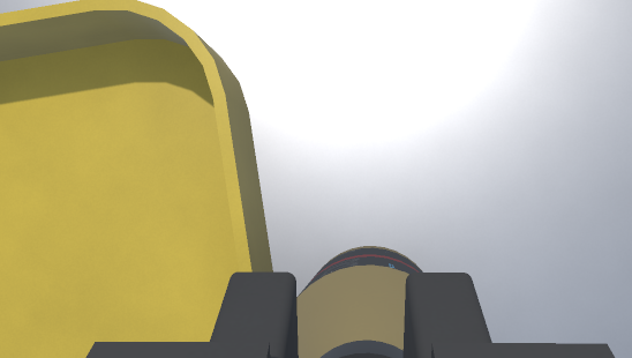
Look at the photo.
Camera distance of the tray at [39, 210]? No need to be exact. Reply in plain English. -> By my estimate, the tray at [39, 210] is 30 cm from the camera.
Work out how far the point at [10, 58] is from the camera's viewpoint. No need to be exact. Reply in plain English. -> From the lens, the point at [10, 58] is about 30 cm away.
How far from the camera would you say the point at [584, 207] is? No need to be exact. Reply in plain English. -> The camera is separated from the point at [584, 207] by 28 cm.
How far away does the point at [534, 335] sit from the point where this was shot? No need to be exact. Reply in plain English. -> The distance between the camera and the point at [534, 335] comes out to 28 cm.
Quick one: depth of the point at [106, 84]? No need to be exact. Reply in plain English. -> Looking through the camera, the point at [106, 84] is about 30 cm away.
